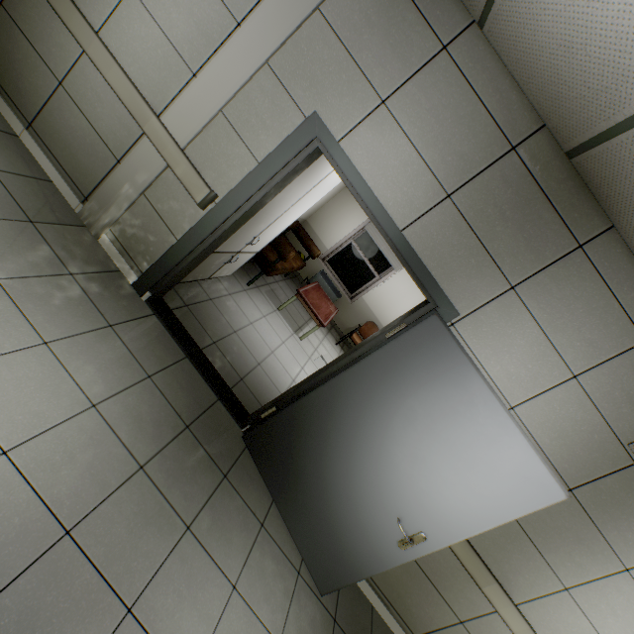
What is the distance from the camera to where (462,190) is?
7.43 ft

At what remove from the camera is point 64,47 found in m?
2.65

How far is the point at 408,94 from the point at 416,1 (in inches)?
21.7

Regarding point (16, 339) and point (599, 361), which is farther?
point (599, 361)

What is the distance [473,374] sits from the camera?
2256 mm

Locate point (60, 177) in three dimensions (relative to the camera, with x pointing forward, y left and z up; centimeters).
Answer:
(288, 232, 126)

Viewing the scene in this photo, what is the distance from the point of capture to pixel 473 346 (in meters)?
2.46

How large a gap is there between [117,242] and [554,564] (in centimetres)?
473

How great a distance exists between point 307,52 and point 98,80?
5.88 ft

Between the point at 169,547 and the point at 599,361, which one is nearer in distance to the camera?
the point at 169,547

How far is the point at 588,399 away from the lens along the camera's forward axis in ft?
7.74

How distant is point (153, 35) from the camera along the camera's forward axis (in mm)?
2486

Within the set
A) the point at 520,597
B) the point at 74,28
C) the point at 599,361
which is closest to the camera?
the point at 599,361

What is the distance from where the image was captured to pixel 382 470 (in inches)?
96.7

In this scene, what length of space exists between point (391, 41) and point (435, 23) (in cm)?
29

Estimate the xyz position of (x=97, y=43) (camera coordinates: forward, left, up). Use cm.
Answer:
(254, 176, 220)

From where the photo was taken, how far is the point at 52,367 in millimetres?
1972

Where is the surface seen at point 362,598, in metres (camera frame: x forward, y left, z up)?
(3.02, -0.43, -2.68)

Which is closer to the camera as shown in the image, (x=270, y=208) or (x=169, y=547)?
(x=169, y=547)

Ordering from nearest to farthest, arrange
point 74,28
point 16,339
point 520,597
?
point 16,339, point 74,28, point 520,597

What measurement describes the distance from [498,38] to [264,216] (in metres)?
2.24

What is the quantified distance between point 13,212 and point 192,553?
9.02 feet

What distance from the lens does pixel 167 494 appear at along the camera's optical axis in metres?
2.09
